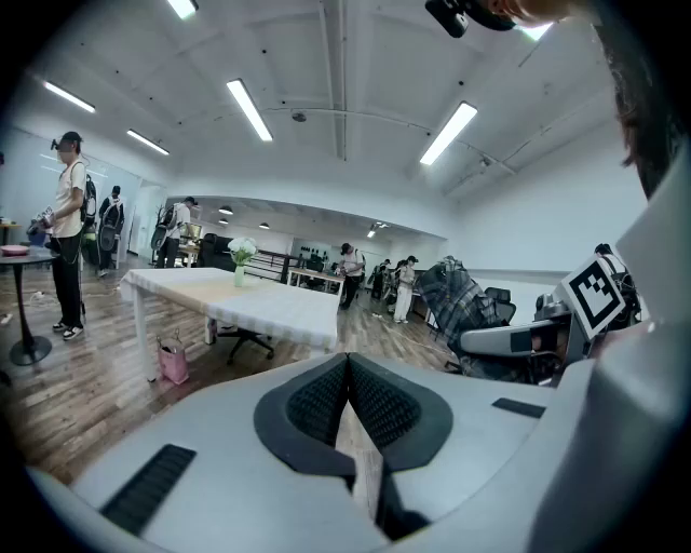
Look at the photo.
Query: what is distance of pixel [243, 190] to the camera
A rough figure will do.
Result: I'd estimate 340 centimeters.
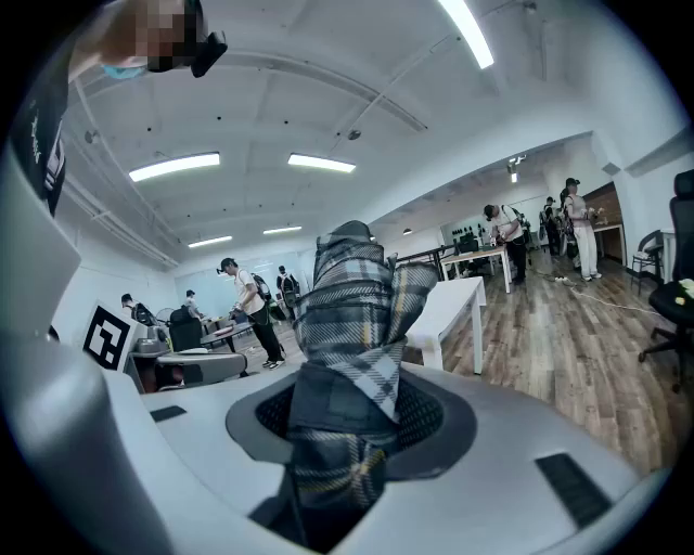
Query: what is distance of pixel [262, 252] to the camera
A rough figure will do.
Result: I'd estimate 549 centimeters.
